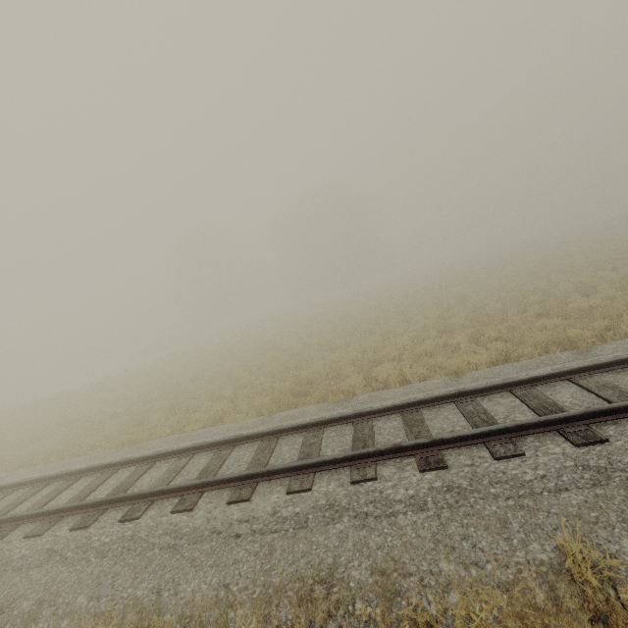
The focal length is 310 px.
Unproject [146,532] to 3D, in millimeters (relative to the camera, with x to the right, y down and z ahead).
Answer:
(-2804, 3659, 5262)

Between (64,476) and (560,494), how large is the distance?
1070cm

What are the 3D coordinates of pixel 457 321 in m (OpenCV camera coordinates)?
(6.43, 0.33, 14.05)

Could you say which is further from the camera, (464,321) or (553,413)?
(464,321)

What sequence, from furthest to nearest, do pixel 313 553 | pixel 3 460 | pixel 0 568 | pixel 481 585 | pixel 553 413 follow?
pixel 3 460
pixel 0 568
pixel 553 413
pixel 313 553
pixel 481 585

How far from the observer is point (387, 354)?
12.0 m

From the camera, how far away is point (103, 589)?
4.48 metres

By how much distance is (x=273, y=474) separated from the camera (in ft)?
18.5

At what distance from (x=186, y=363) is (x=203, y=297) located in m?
33.4

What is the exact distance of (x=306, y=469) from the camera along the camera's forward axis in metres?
5.53

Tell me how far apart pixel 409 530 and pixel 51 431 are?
1723 cm

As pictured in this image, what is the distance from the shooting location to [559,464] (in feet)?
13.8

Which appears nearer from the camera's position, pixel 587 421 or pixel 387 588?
pixel 387 588

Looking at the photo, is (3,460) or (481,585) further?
(3,460)

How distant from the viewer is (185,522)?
5.20 metres

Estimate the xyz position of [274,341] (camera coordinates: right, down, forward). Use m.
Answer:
(-2.69, 1.90, 21.28)

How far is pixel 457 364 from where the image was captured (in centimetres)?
819

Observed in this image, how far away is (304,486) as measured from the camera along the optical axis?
515cm

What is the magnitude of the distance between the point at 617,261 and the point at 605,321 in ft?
35.5

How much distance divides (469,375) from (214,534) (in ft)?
21.7

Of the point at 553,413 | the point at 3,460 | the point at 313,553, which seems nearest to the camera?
the point at 313,553

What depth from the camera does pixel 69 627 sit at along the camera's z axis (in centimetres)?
413
